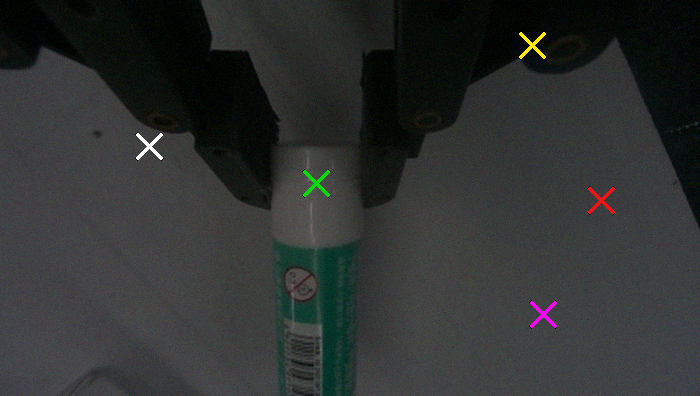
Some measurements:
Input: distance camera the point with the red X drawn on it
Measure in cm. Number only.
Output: 14.5
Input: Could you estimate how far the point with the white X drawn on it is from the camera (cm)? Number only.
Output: 13.1
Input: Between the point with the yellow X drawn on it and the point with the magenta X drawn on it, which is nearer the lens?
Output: point with the yellow X drawn on it
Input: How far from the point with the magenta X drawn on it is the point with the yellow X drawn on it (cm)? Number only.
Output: 13.9
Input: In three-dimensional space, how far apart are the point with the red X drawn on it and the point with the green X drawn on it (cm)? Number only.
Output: 12.4
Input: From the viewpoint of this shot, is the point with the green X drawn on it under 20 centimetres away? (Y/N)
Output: Y
